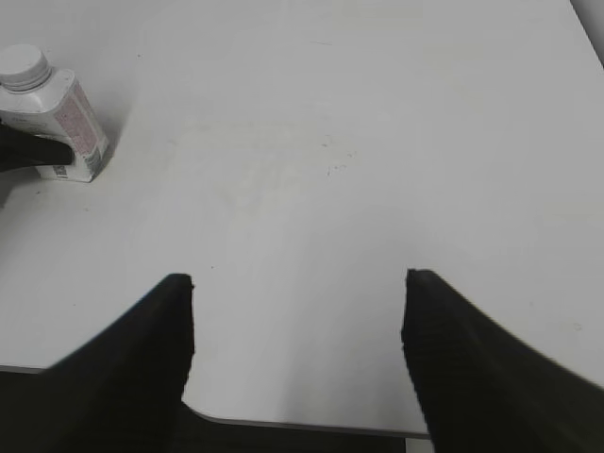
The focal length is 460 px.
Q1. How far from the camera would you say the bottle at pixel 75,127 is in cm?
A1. 40.6 centimetres.

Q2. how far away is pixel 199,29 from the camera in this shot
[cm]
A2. 60.3 centimetres.

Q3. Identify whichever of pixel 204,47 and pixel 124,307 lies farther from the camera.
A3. Pixel 204,47.

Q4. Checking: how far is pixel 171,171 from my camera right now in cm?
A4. 45.7 centimetres.

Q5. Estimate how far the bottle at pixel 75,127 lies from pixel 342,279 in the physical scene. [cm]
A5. 26.5 centimetres.

